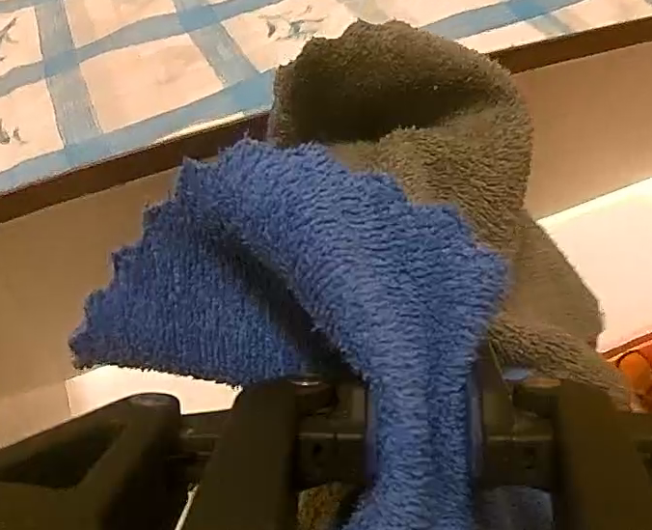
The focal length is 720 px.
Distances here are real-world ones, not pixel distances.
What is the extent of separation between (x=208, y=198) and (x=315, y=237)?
0.026m

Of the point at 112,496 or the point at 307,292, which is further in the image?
the point at 307,292

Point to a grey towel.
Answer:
(419, 120)

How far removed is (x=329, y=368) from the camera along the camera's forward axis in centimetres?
14.5

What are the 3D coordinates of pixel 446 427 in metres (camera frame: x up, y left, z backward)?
(-0.028, -0.020, -0.120)

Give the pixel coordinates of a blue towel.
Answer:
[332, 273]

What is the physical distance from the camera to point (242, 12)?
1.692ft

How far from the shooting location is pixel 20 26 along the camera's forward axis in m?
0.527

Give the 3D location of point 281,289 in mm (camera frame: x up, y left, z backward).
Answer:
(-5, 9, -148)

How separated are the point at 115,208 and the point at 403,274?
153 millimetres

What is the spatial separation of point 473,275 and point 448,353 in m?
0.016

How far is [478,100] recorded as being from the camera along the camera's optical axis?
184 mm

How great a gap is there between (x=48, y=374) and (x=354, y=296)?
0.683 feet

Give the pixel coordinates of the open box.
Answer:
[606, 42]

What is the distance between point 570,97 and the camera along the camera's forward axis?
30.1cm

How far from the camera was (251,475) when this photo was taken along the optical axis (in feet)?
0.264

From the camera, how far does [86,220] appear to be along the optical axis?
25.4 centimetres

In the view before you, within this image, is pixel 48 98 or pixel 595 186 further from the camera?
pixel 48 98

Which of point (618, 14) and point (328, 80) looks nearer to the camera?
point (328, 80)

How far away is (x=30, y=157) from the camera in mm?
423
